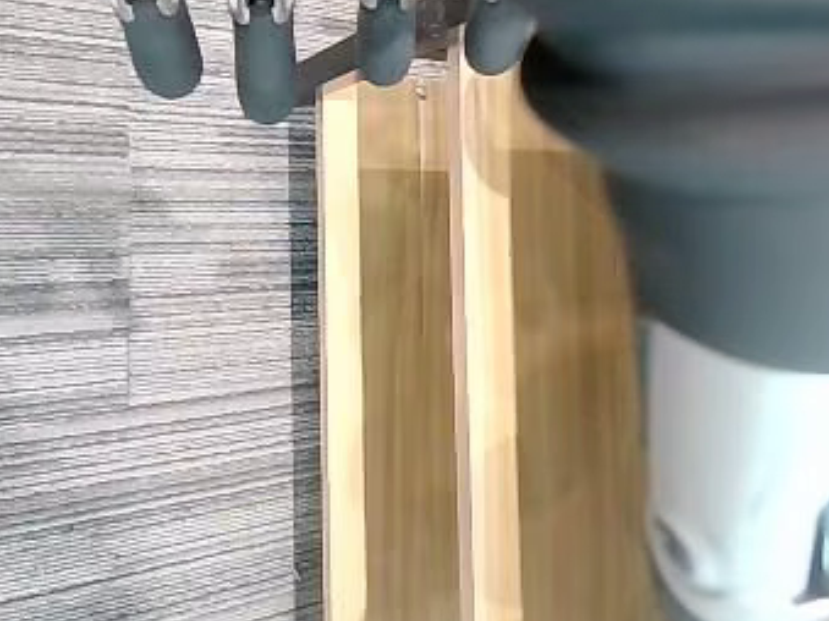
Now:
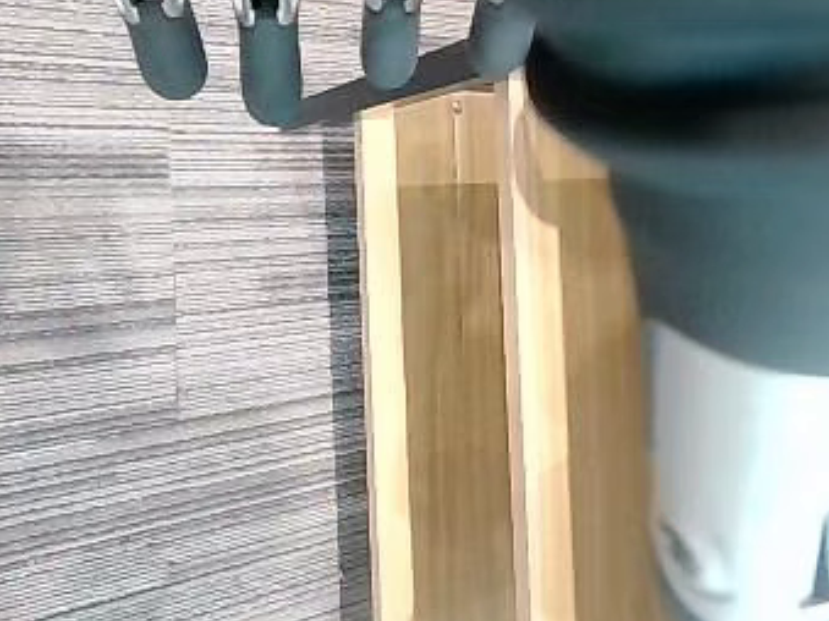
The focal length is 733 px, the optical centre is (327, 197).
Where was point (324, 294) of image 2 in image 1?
[285, 283]
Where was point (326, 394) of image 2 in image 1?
[284, 386]
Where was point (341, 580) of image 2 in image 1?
[295, 580]
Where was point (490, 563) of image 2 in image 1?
[447, 563]
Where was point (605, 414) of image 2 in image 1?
[554, 391]
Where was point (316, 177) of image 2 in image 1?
[281, 163]
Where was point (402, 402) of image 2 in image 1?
[358, 390]
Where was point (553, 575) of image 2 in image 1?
[498, 559]
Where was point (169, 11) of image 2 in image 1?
on the gripper
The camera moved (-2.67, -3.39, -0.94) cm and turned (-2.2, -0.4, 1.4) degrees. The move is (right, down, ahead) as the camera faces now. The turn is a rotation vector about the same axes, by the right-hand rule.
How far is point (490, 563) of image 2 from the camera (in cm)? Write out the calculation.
Match in image 1: (447, 563)
Lens distortion: small
With the camera's turn undone = (447, 563) rotated by (2.2, 0.4, -1.4) degrees = (458, 526)
Shift in y = 526 − 563 = -37 px
Pixels from centre = 526 − 197 = 329 px
Depth = (focal length × move down − pixels from centre × move ahead) ÷ shift = (733 × (-3.39) − 329 × (-0.94)) ÷ (-37) = (-2484.87 − (-309.26)) ÷ (-37) = -2175.61 ÷ (-37) = 58.8 cm
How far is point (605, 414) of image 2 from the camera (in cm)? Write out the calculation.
Match in image 1: (554, 391)
Lens distortion: small
With the camera's turn undone = (554, 391) rotated by (2.2, 0.4, -1.4) degrees = (562, 356)
Shift in y = 356 − 414 = -58 px
Pixels from centre = 356 − 197 = 159 px
Depth = (focal length × move down − pixels from centre × move ahead) ÷ shift = (733 × (-3.39) − 159 × (-0.94)) ÷ (-58) = (-2484.87 − (-149.46)) ÷ (-58) = -2335.41 ÷ (-58) = 40.3 cm
